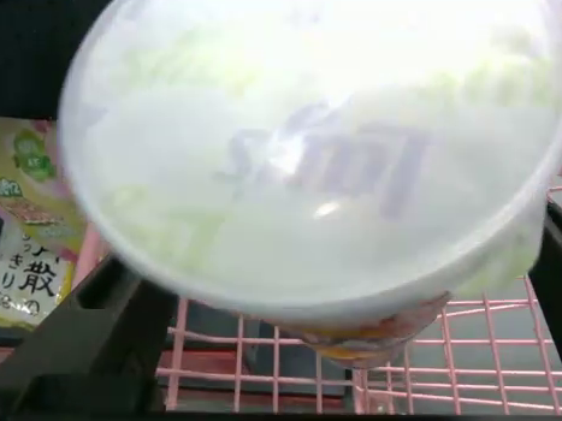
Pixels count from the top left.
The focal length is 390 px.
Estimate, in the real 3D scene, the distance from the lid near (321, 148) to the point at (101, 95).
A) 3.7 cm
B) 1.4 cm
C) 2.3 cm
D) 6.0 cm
A)
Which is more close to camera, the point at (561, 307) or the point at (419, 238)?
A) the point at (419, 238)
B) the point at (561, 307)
A)
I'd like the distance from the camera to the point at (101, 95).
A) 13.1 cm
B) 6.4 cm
B)
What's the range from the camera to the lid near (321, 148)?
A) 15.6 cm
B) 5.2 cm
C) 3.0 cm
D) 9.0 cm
B)
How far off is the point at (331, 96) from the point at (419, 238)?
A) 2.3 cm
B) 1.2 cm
A)
